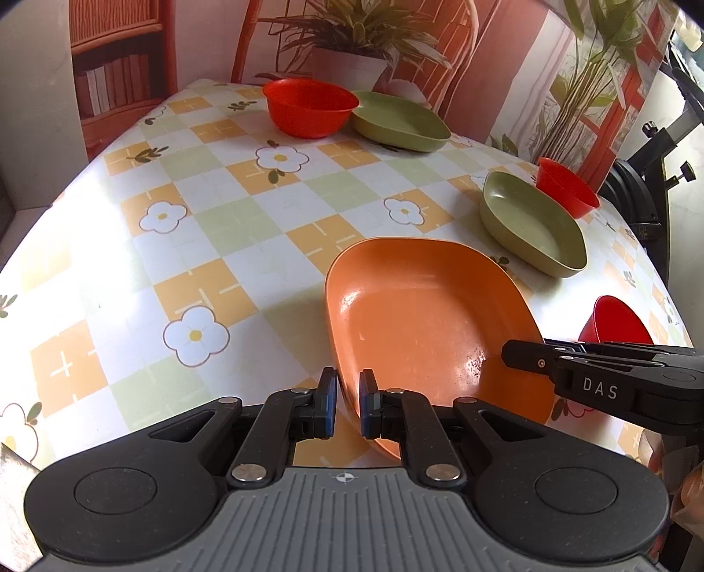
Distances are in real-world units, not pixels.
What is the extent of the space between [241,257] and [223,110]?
289 millimetres

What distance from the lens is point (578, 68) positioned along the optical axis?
1.474ft

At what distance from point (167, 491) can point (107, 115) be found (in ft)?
2.402

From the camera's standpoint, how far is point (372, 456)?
0.570 feet

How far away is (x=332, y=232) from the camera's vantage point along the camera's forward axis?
27.7 cm

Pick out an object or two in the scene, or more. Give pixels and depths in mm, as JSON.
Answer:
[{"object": "orange plate", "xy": [421, 320], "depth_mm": 205}, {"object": "table", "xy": [210, 229], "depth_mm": 250}]

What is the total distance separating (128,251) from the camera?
0.715 feet

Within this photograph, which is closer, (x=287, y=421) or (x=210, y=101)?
(x=287, y=421)

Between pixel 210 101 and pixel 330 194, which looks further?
pixel 210 101

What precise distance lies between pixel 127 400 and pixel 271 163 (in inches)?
10.48

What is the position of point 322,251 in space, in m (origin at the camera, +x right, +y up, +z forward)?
(-0.018, 0.036, 0.261)

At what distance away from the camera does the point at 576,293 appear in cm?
31.3

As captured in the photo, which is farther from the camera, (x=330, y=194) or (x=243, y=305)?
(x=330, y=194)

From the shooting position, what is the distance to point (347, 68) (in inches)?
20.20

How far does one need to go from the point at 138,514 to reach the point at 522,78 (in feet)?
2.612

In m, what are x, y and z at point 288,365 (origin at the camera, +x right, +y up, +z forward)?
(-0.035, -0.042, 0.199)

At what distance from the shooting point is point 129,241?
0.223 m

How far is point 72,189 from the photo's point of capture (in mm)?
245
